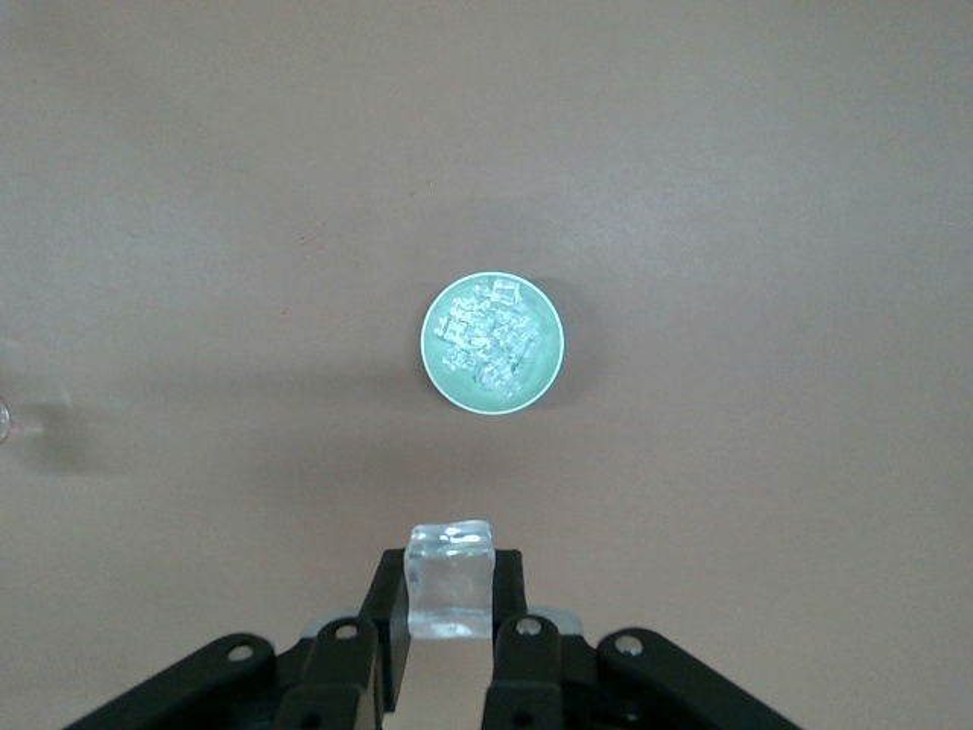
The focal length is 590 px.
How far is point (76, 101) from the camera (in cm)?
60.1
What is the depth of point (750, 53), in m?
0.544
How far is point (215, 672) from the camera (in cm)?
10.3
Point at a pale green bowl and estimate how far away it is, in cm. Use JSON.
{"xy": [538, 371], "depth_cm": 57.2}
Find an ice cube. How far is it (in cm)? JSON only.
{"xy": [450, 558], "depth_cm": 14.7}
